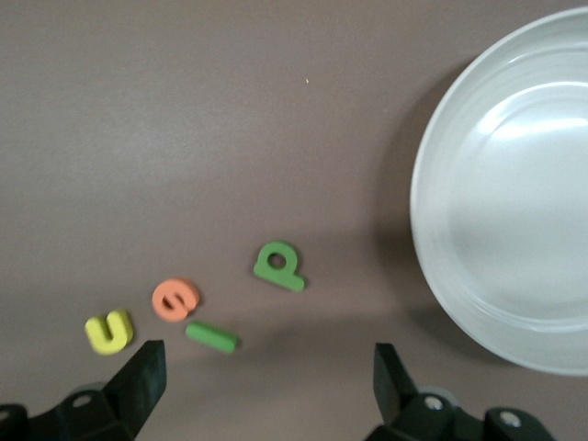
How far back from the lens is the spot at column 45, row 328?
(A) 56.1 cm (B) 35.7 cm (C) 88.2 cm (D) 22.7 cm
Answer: D
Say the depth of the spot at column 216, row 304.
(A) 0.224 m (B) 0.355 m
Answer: A
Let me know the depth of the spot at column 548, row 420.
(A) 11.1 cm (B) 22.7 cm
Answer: B
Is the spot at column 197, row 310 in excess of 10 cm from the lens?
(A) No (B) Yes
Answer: B
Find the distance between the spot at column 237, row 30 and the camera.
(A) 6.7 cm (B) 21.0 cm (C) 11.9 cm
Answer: B
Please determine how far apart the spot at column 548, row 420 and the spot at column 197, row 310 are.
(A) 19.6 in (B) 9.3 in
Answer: B
